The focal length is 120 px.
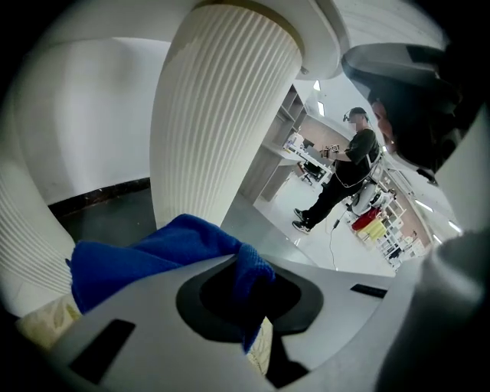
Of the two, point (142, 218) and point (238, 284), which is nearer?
point (238, 284)

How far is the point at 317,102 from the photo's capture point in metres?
3.02

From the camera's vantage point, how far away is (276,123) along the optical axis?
107.3 cm

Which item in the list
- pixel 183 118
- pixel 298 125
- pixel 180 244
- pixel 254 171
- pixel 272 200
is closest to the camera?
pixel 180 244

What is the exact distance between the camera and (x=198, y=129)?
0.642 feet

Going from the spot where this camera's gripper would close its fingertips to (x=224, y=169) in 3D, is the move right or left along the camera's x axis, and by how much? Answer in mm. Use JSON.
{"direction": "left", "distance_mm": 62}

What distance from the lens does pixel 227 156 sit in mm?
262

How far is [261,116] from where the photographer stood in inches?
8.95

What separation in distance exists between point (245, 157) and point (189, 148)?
0.14 m

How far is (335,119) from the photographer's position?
134.80 inches

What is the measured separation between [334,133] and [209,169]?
557.2 centimetres

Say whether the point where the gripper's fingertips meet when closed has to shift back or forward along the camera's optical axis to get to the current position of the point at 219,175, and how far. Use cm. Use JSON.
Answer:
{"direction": "forward", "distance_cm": 17.9}

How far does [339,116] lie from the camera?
3084 millimetres

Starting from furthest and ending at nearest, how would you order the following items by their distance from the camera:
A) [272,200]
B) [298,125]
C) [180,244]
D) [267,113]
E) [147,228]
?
[272,200], [298,125], [147,228], [267,113], [180,244]

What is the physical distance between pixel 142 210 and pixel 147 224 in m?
0.09

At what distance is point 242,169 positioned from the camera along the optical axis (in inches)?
13.06

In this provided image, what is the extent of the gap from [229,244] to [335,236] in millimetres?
2630

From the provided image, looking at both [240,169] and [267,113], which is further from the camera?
[240,169]

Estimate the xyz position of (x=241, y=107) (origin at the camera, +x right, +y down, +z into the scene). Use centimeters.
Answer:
(-1.0, -17.2, 18.8)

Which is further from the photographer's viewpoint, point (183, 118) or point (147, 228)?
point (147, 228)

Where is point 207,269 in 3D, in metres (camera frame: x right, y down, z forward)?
(-0.028, 0.053, 0.074)

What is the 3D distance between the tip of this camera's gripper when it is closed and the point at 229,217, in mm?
615

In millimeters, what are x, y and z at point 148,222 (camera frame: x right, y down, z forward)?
(-498, 132, 484)

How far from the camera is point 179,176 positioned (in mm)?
254

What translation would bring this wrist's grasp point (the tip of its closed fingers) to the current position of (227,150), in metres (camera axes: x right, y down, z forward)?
(-0.052, -0.160, 0.143)

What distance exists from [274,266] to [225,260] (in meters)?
0.04

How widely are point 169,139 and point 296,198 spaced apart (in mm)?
2348
